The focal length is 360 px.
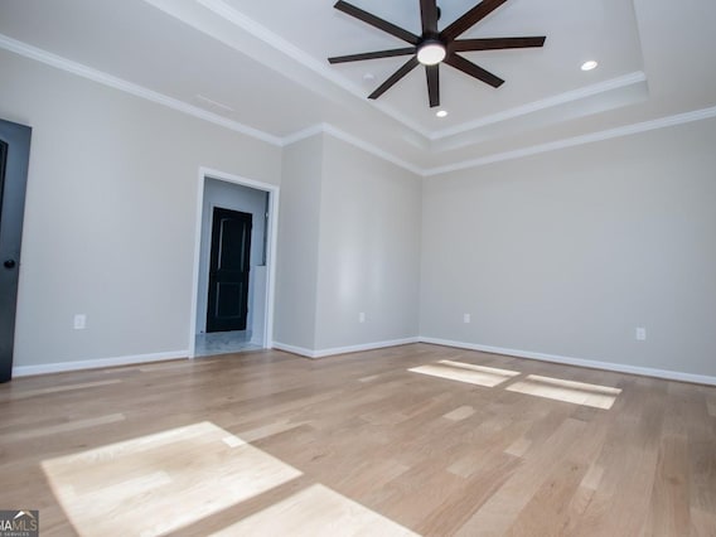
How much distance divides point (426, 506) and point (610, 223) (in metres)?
3.59

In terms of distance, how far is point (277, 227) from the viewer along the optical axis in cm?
434

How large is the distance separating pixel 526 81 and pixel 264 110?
2.50 meters

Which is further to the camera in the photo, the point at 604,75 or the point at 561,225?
the point at 561,225

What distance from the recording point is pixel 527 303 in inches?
165

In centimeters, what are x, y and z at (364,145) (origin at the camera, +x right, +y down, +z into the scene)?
(9, -149, 440)

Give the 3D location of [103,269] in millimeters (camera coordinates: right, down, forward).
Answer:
(-2163, 4, 3107)

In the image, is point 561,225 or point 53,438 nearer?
point 53,438

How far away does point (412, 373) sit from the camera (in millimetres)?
3294

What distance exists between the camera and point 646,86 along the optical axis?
3.10 metres

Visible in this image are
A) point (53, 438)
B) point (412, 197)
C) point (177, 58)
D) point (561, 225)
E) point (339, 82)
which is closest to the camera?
point (53, 438)

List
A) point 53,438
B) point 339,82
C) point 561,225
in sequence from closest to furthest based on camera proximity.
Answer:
point 53,438 → point 339,82 → point 561,225

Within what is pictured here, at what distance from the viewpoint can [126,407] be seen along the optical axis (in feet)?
7.18

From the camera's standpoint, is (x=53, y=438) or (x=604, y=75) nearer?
(x=53, y=438)

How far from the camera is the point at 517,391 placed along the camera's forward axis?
2807mm

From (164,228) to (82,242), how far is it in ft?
2.15

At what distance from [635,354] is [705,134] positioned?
2113mm

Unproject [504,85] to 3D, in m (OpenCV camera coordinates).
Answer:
(1.37, -1.71, 3.36)

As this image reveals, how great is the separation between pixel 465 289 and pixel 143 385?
3.68 m

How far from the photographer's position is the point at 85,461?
5.01 feet

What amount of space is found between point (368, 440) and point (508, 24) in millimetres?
2938

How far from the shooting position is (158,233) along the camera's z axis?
343cm

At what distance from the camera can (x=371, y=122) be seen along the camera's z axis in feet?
12.6
